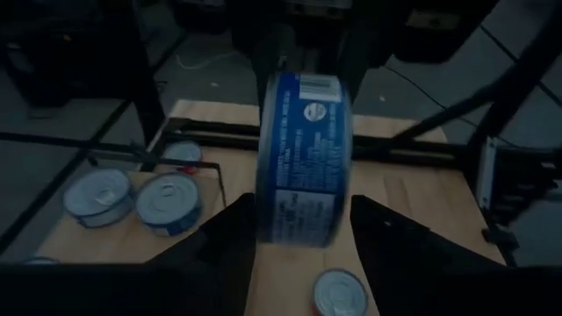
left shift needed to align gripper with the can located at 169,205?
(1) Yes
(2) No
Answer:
1
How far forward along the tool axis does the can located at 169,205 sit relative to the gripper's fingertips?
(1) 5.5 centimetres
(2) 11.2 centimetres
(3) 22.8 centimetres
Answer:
3
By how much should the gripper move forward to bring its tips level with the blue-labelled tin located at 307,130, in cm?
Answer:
0.6 centimetres
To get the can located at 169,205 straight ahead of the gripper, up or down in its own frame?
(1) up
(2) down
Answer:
2
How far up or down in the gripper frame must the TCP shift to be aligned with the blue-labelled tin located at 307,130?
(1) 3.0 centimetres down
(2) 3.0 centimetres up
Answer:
2
